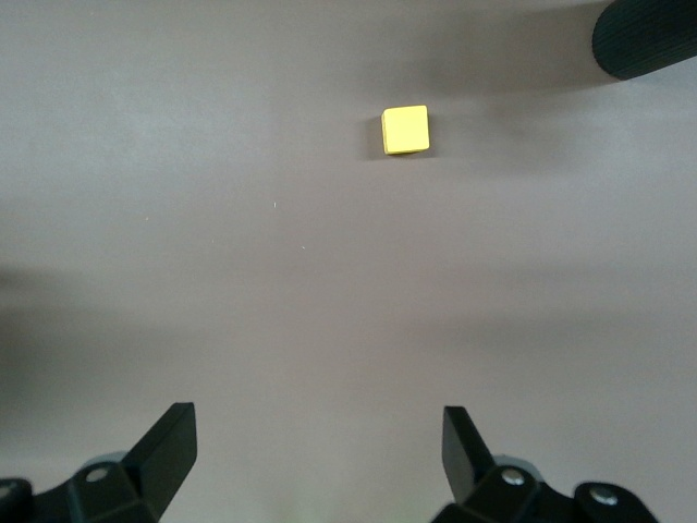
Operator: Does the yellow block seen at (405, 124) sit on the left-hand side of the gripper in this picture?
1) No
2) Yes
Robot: 1
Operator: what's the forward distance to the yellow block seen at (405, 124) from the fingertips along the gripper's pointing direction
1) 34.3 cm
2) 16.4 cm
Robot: 1
